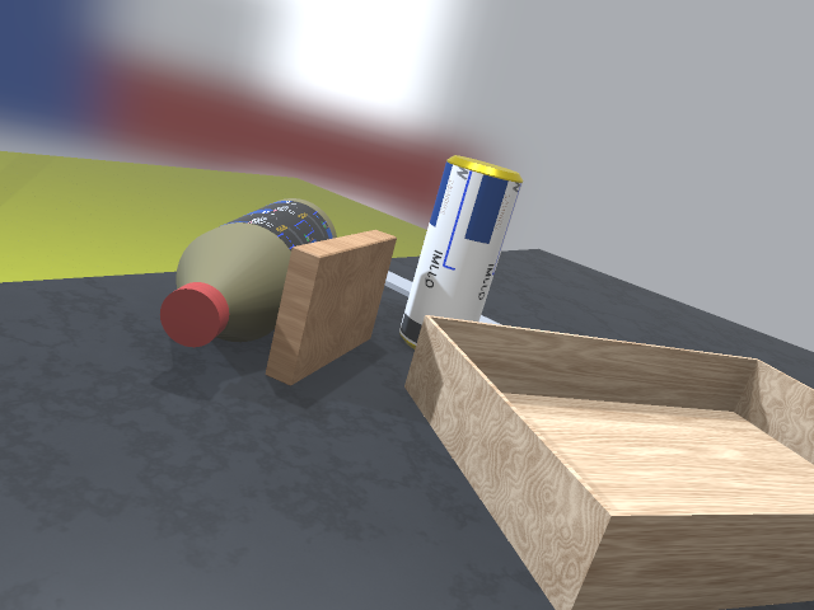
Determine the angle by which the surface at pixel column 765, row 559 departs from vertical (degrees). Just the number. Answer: 0
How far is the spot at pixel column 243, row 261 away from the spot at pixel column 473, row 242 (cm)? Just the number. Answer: 15.0
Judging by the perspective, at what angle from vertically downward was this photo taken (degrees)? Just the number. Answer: 73
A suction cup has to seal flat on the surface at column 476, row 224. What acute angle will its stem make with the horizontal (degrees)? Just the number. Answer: 0
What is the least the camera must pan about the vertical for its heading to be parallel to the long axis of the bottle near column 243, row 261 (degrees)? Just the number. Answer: 0
